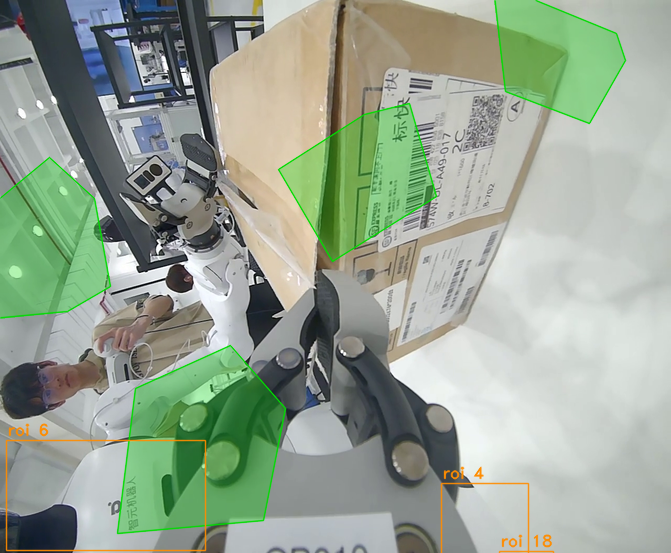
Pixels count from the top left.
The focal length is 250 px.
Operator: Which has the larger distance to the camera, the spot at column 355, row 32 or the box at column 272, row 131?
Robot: The box at column 272, row 131
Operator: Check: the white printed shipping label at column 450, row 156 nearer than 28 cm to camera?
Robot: Yes
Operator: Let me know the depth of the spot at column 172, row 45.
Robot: 121.5 cm
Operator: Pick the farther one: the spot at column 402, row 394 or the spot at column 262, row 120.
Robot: The spot at column 262, row 120
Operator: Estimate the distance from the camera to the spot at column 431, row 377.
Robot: 36.2 cm
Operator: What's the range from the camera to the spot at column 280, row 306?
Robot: 106.8 cm
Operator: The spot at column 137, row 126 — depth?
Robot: 296.1 cm
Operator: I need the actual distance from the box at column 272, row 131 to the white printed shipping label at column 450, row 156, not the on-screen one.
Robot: 10.1 cm
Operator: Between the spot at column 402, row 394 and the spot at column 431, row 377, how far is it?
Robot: 34.1 cm
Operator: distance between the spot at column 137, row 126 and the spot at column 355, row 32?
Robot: 408.7 cm
